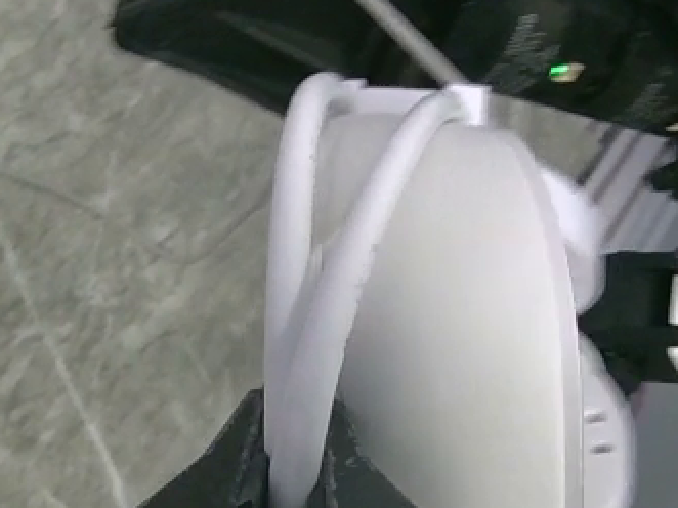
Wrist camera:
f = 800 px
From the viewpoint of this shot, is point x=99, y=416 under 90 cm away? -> Yes.
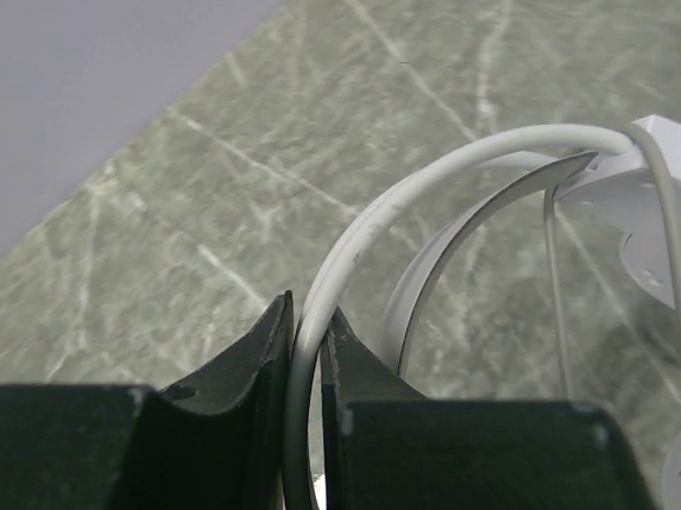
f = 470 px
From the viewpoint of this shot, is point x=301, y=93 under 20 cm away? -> No.
